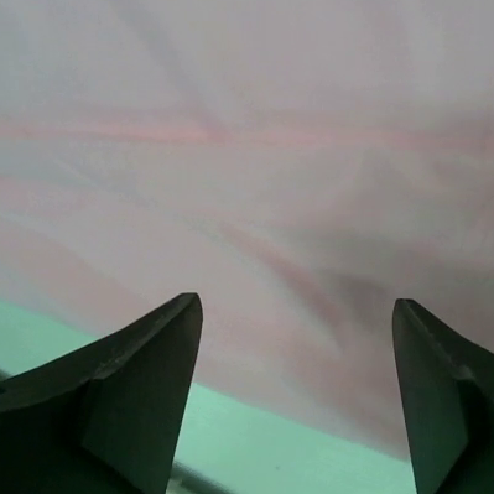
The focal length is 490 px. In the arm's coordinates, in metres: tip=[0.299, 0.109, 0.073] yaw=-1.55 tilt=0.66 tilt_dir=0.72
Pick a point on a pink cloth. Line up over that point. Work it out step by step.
Pink cloth: pixel (295, 138)
Going straight down, the gripper lands at: (366, 246)
Offset right in the picture ≈ -0.031 m
Offset up in the picture ≈ 0.042 m
Picture right, in the arm's axes = (cos(yaw), sin(yaw)) = (cos(-1.55), sin(-1.55)) = (0.021, -1.000)
Picture up, in the arm's axes = (-sin(yaw), cos(yaw)) = (1.000, 0.021)
Move = offset right × picture right + offset up × picture up = -0.031 × (0.021, -1.000) + 0.042 × (1.000, 0.021) = (0.041, 0.032) m
New position = tip + move = (0.299, 0.109) + (0.041, 0.032) = (0.340, 0.141) m
Length of the move = √(0.041² + 0.032²) = 0.052 m
Already lined up (within 0.02 m)? 0.052 ≥ 0.02, so no
